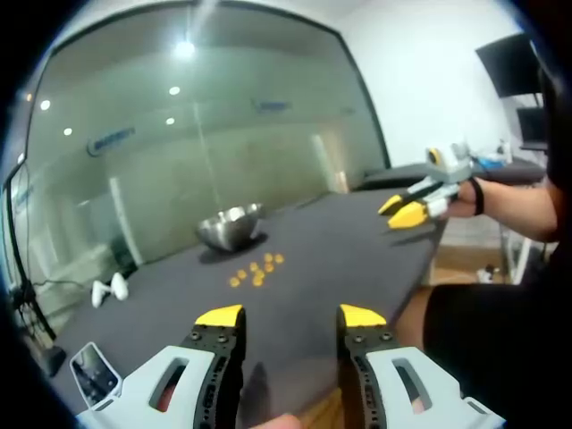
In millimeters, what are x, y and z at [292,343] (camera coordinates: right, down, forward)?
(1, 118, 150)

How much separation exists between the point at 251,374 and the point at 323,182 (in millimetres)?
1035

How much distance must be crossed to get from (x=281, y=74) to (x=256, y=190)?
727 millimetres

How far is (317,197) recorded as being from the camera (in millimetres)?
941

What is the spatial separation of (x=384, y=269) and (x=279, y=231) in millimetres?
358

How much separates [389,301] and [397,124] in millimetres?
1622

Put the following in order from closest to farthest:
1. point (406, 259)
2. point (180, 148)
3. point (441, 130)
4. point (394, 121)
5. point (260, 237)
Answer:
point (406, 259)
point (260, 237)
point (180, 148)
point (441, 130)
point (394, 121)

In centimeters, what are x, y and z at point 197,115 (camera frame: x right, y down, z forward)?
(-41.3, -44.5, 66.5)

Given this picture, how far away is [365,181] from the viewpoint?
3.825 feet

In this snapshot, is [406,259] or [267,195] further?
[267,195]

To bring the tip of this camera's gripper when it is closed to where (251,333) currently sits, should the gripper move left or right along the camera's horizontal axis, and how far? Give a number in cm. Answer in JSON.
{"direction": "left", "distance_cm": 4.1}

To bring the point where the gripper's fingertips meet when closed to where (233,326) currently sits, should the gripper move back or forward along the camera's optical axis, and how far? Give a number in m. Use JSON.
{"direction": "back", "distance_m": 0.045}

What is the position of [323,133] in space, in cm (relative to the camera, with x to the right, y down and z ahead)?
(19.1, -51.3, 106.6)

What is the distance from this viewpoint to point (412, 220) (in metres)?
0.242

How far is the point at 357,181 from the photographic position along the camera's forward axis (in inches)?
48.98

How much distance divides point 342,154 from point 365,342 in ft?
4.033

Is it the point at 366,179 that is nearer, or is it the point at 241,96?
the point at 241,96

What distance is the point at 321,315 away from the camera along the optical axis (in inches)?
7.03

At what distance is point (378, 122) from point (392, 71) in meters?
0.532

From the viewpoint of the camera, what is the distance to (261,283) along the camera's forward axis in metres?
0.278

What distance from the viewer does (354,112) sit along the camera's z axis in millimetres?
1227

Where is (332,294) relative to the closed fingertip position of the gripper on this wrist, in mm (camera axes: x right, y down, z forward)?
(51, 40, 84)

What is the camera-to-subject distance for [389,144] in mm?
1415

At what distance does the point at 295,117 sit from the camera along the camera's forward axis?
0.954 metres

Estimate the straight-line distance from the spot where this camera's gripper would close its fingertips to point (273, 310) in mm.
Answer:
105

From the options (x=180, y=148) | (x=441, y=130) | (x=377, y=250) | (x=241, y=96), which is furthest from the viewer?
(x=441, y=130)

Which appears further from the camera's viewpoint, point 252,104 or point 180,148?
point 252,104
